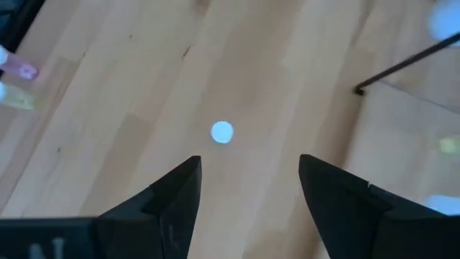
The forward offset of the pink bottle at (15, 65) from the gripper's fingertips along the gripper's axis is 226mm.
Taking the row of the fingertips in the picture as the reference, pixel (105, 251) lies below it.
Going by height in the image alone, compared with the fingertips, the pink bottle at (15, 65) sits higher.
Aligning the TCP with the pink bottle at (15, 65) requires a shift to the left.
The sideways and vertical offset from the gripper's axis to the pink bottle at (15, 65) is 304mm to the left and 24mm up.
